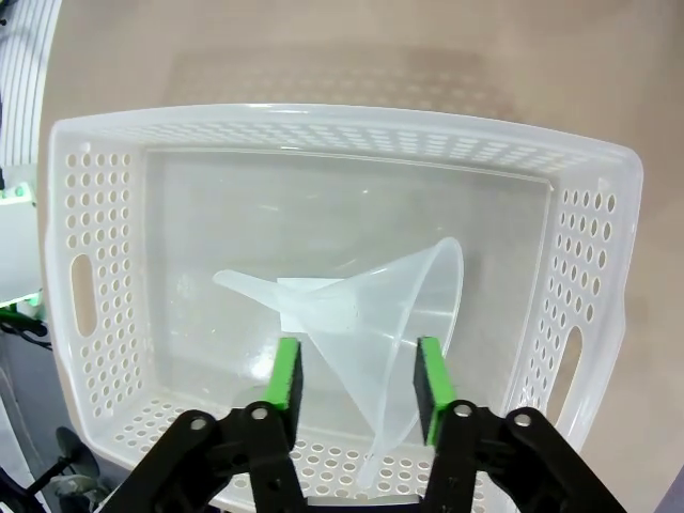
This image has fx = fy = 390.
Camera-to-pixel (83, 462) range (centimetres)? Leave out the unit.
=> 156.9
Are the camera and pixel (344, 218) separated by more than 40 cm? True or false?
=> False
From this vantage point, how far off is pixel (306, 245) (centimetres)? Leave out the unit.
=> 22.8
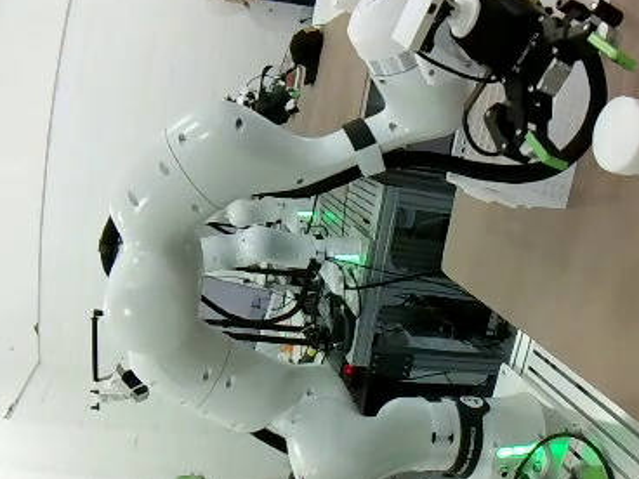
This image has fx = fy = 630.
Camera-to-pixel (580, 337) range (centimetres)? Leave out the unit.
=> 64.4
Are the camera and pixel (120, 474) separated by more than 500 cm? True or false?
=> False
From this vantage point, how far off is pixel (110, 122) (centimetres)? Leave out the unit.
=> 453.3
